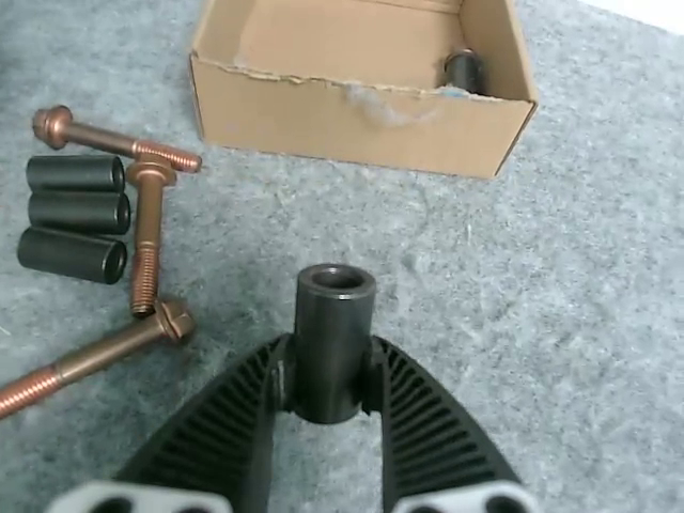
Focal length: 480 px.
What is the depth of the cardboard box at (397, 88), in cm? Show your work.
Actual span ≈ 15.5 cm
Edge pixels: (195, 88), (534, 88)
Apparent span = 534 - 195 = 339 px
Distance = focal length × actual span / apparent span = 480 × 15.5 / 339 = 21.9 cm
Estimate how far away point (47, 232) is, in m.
0.190
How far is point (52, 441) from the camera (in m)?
0.162
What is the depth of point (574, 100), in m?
0.306
